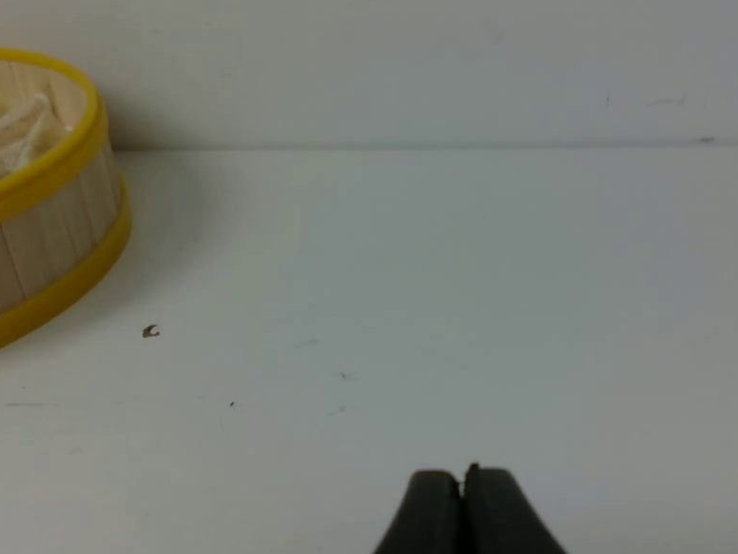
The distance from the camera to pixel (294, 454) comes out to 0.338 m.
The distance from the camera to pixel (320, 524) comes out to 0.308 m.
The distance from the camera to pixel (527, 488) comes out to 0.311 m.
The distance from the camera to pixel (216, 18) comes out to 0.535 m.
The distance from the camera to pixel (661, 337) comes out to 0.376 m.
The distance from the camera to pixel (260, 450) comes out to 0.342 m.
Pixel (360, 208) has a depth from the camera of 0.495 m.
